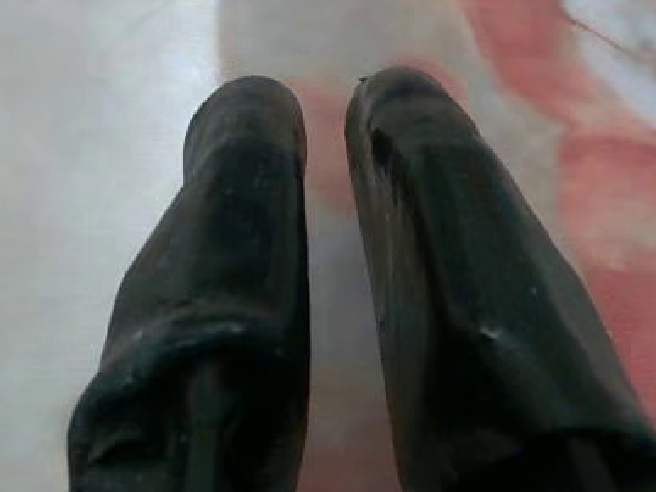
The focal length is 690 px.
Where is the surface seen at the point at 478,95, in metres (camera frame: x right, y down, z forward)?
(0.034, -0.034, 0.154)

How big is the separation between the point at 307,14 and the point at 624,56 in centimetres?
7.6

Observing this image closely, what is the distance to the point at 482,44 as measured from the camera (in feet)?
0.517

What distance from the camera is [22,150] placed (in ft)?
0.443

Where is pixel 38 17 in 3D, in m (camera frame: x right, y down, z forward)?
(-0.063, -0.050, 0.144)

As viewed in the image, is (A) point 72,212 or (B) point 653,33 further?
(B) point 653,33

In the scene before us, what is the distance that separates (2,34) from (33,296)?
58 mm

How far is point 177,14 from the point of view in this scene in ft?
0.488

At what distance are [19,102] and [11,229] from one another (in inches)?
1.09

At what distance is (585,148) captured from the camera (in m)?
0.154

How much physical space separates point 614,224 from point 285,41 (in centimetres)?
8.2

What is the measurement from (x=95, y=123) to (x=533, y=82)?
0.097 metres

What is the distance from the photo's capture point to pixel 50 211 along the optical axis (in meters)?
0.132

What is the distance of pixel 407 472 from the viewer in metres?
0.091

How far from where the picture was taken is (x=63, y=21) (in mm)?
145

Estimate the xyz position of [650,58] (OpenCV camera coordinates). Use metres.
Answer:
(0.077, -0.045, 0.163)

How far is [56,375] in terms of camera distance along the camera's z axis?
0.123 metres

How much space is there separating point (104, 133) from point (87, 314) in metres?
0.037

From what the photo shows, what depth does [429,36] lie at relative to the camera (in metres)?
0.156
